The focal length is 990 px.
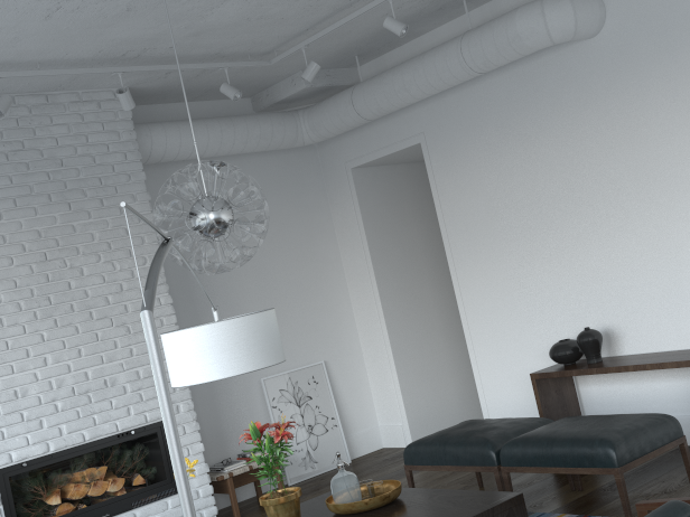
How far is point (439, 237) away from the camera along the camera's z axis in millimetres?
9051

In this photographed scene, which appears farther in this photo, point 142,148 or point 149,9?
point 142,148

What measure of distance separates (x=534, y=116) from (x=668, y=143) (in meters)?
1.09

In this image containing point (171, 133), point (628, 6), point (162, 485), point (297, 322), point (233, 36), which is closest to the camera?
point (628, 6)

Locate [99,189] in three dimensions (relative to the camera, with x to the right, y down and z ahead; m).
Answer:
(-1.70, -0.48, 6.99)

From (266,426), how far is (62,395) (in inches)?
92.2

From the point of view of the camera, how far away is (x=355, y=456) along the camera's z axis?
8.62 metres

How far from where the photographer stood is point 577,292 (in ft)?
22.3

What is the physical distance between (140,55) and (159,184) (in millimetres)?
1641

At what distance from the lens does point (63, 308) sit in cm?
673

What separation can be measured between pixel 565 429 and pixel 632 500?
561mm

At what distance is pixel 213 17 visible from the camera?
19.6ft

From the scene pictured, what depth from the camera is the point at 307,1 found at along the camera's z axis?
238 inches

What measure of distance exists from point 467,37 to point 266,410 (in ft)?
11.4

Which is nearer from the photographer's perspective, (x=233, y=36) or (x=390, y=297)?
(x=233, y=36)

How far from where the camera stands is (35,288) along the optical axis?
6.64 m

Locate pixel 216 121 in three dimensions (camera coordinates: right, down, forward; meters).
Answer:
(-1.00, -1.07, 7.80)

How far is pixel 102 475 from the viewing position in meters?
6.74

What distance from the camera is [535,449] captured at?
5273 mm

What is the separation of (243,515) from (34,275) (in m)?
2.32

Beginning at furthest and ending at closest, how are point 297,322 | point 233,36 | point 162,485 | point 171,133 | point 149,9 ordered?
point 297,322 > point 171,133 > point 162,485 > point 233,36 > point 149,9

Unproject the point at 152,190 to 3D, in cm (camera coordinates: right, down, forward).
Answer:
(-151, -54, 789)

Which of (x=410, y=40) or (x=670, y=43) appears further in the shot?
(x=410, y=40)
